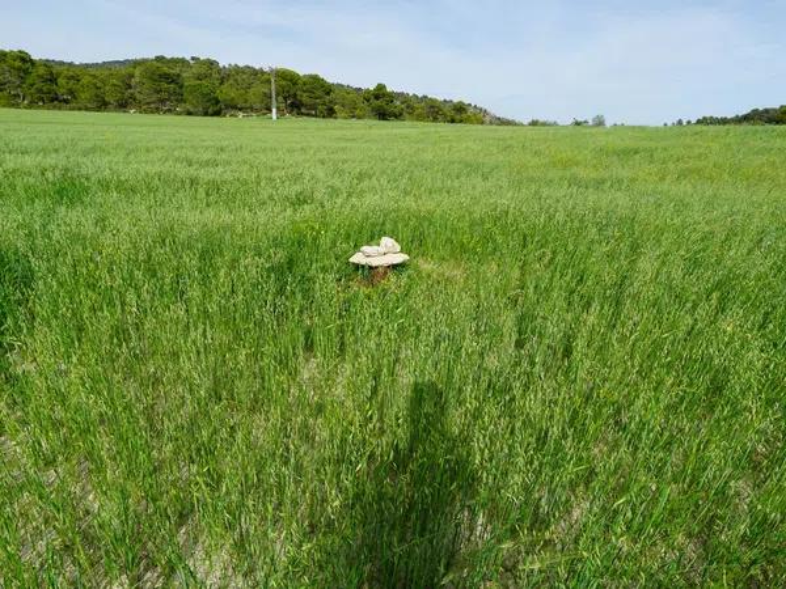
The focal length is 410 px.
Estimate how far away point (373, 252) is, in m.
3.450
